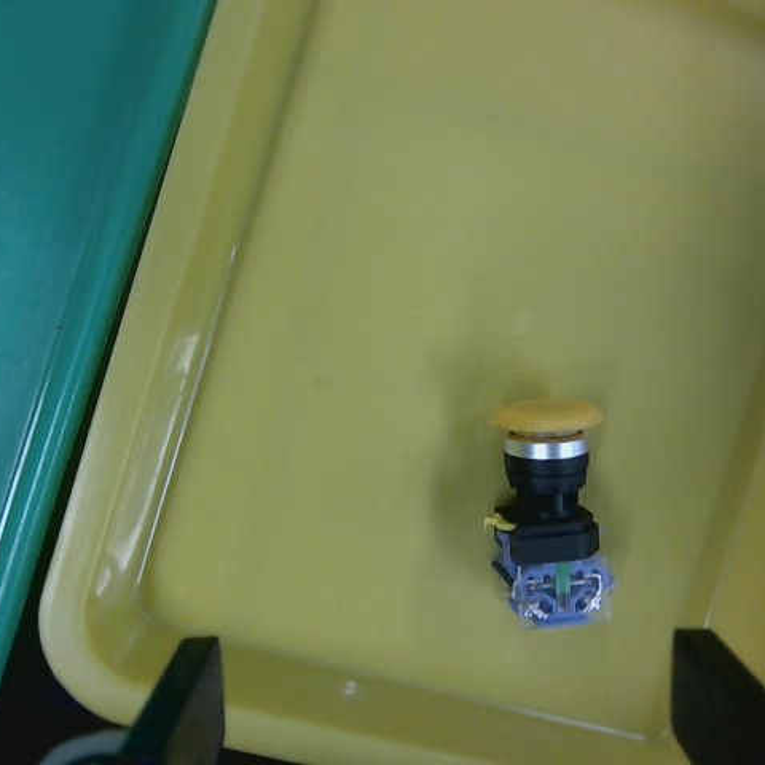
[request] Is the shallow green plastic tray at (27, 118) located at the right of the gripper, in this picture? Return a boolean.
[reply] false
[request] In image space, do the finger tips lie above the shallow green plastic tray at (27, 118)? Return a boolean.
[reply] false
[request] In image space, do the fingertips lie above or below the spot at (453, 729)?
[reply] above
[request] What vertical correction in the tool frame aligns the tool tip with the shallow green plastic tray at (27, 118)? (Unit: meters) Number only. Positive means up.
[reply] 0.136
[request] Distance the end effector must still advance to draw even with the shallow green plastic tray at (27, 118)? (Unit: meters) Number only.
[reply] 0.106
